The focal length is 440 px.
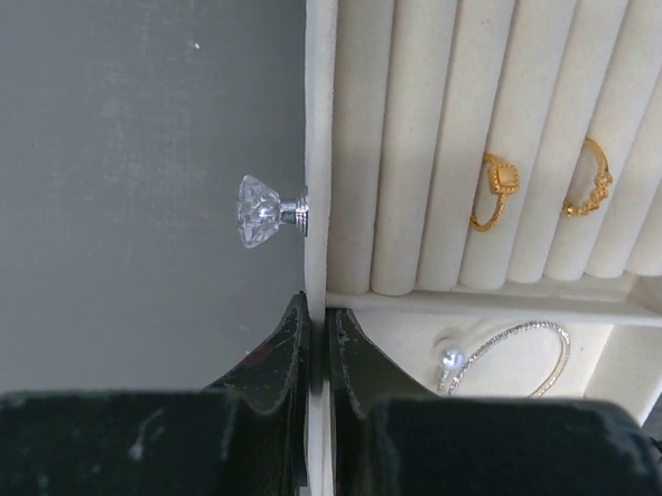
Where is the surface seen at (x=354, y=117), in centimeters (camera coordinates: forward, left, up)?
(14.3, -0.8, 4.3)

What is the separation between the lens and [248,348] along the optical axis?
0.775 ft

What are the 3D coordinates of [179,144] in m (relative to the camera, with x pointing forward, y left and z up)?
(0.178, 0.061, 0.042)

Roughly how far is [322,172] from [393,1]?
59 millimetres

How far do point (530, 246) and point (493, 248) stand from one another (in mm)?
16

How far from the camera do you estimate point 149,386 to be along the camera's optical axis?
240 millimetres

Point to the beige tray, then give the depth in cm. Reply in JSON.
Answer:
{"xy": [320, 141], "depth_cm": 11.5}

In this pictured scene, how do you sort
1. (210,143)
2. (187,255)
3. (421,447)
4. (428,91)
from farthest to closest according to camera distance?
(187,255)
(210,143)
(428,91)
(421,447)

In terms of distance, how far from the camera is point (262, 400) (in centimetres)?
6.8

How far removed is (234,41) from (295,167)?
5.4cm

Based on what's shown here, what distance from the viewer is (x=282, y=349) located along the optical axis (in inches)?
3.79

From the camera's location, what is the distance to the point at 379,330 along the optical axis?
0.19 meters

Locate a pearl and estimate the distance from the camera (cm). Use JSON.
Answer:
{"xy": [453, 359], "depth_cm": 19.9}

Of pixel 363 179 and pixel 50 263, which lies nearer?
pixel 363 179

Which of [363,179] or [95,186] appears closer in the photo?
[363,179]

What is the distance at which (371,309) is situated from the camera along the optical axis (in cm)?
17.2

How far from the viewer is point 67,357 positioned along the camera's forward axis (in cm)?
22.3

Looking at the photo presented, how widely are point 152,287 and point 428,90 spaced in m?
0.15

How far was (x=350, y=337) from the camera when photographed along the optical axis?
4.12 inches

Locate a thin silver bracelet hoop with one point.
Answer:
(525, 327)
